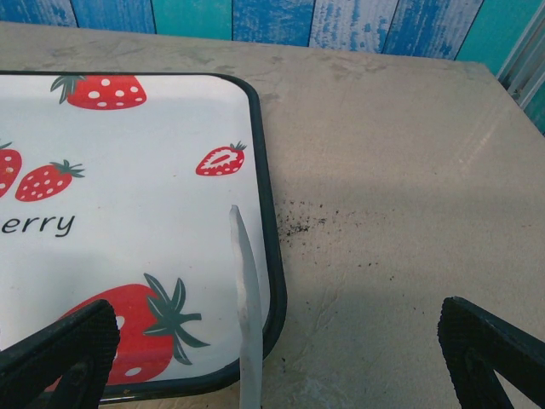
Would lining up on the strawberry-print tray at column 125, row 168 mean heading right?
no
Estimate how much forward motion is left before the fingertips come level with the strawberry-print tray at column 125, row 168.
Something like 154 millimetres.
